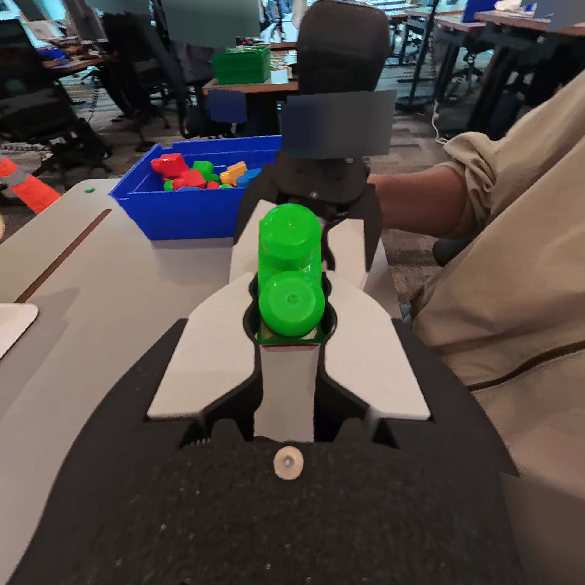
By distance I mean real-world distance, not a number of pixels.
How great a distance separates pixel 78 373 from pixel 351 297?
14.61 inches

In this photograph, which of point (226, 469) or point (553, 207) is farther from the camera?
point (553, 207)

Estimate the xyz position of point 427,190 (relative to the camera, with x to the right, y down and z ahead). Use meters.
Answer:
(0.180, -0.135, 0.327)

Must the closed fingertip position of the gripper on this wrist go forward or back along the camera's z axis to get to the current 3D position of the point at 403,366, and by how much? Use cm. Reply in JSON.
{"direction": "back", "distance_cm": 6.9}

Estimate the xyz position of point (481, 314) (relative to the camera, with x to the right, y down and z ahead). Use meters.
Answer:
(0.213, 0.025, 0.277)

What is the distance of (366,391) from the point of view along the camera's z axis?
6.7cm

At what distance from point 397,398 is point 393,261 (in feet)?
4.863

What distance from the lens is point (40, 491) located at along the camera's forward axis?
233 millimetres

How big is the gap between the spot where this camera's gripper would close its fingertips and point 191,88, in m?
2.201

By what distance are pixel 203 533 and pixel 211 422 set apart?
2.4 centimetres

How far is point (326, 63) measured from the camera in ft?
0.384

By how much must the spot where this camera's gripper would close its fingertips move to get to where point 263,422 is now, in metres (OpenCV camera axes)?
(-0.029, 0.146, 0.115)

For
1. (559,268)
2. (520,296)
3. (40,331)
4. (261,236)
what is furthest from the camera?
(40,331)

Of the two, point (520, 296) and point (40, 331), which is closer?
point (520, 296)

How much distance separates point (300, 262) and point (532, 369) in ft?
0.903

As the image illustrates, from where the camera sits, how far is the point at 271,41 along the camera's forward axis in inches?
81.29

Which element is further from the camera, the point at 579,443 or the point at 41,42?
the point at 41,42

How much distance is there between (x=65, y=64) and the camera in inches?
94.82

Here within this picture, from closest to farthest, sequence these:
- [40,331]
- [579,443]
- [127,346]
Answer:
[579,443]
[127,346]
[40,331]

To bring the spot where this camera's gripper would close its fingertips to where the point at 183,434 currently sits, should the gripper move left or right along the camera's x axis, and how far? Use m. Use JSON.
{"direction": "left", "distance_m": 0.024}

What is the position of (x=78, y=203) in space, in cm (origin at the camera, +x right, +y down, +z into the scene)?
(-51.6, -21.5, 59.2)

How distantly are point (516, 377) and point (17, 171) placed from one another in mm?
2202

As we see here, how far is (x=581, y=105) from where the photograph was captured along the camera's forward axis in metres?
0.240

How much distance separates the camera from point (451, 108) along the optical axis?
9.588ft

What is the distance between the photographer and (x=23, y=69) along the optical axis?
1.791 m

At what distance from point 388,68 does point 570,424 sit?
600.5 cm

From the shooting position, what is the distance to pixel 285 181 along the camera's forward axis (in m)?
0.182
